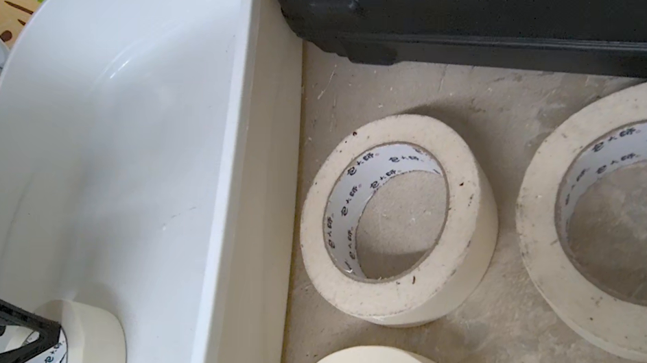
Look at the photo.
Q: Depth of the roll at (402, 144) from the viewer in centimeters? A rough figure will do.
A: 27 centimeters
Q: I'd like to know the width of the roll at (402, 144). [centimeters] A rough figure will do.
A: 12 centimeters
